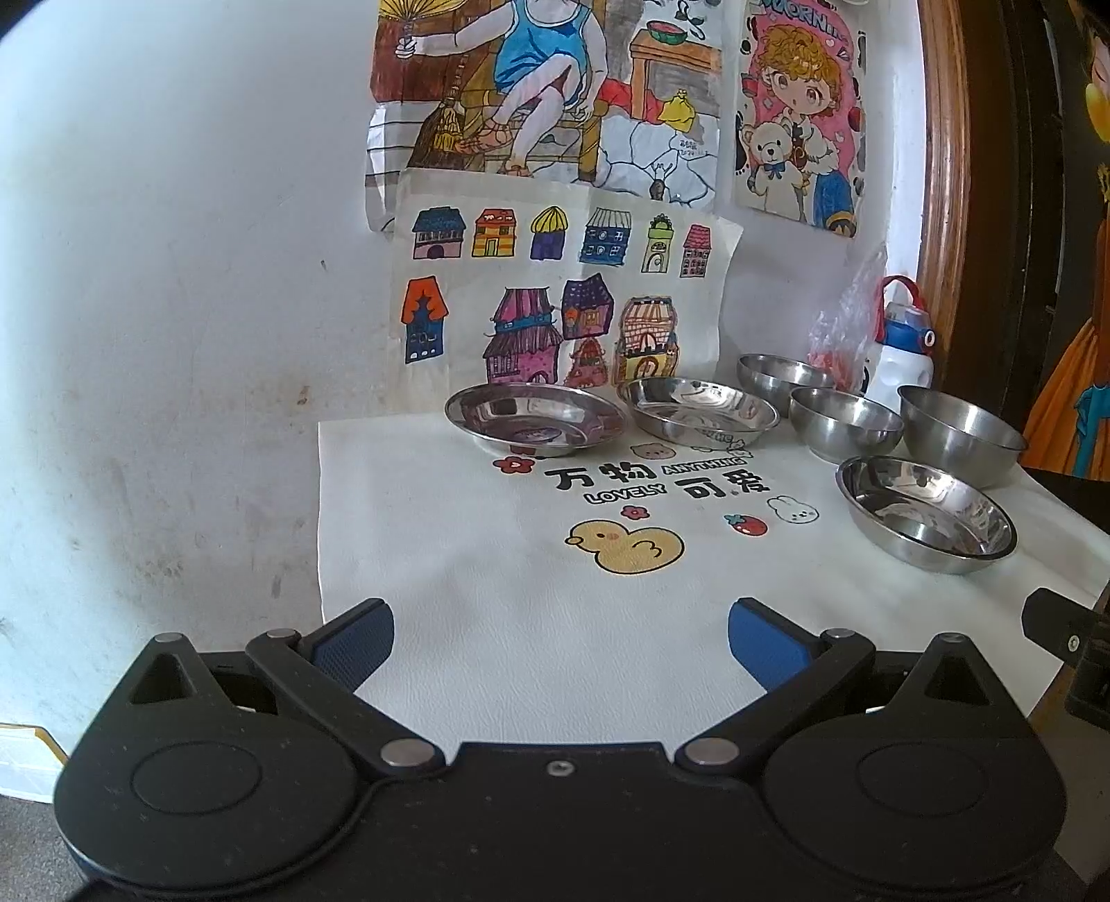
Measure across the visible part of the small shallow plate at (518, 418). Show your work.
Physical size ≈ 15.8 cm
Edge pixels: (445, 411), (623, 428)
Size in the image = sqrt((623 - 445)^2 + (428 - 411)^2) = 179 px
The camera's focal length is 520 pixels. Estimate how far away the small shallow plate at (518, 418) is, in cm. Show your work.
Distance = focal length * physical size / size in the image = 520 * 15.8 / 179 = 45.9 cm
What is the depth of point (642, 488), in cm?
39.6
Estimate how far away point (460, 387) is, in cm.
50.9
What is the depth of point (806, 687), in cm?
7.4
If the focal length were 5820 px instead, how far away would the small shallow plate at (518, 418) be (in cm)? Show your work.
Distance = focal length * physical size / size in the image = 5820 * 15.8 / 179 = 513.7 cm
